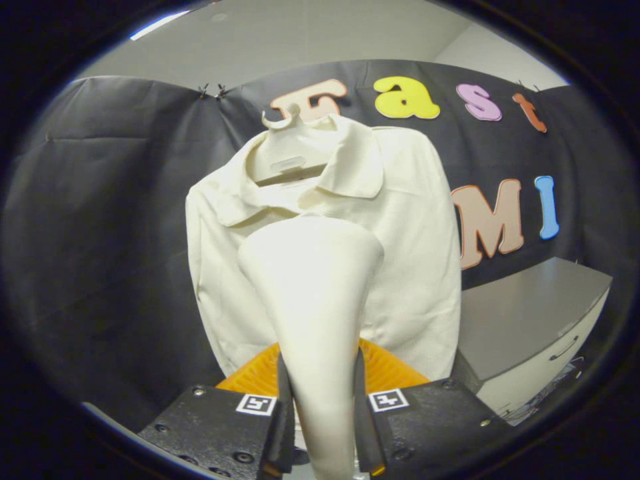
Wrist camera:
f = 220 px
1. how far behind the hanging shirt located at [406, 254], depth-wise, is point [493, 264], in mm? Digits only.
331
2. how far behind point [427, 301], depth-wise, is point [179, 163], in mm? Digits only.
299
3. how far behind point [197, 262], depth-wise, is point [461, 185], in mm? Digits only.
298
4. how far behind point [451, 223], depth-wise, is point [461, 132], in mm? Digits only.
291
5. Say how far point [461, 185] is from the hanging shirt located at [406, 254]. (in mm) Digits only.
526
6. What is the true 3D distance from point [451, 223] to point [179, 163], in mm? Digits only.
739
7. How far apart are point [197, 262] and point [493, 264] in real space, point to point, in mm? Digits only.
848
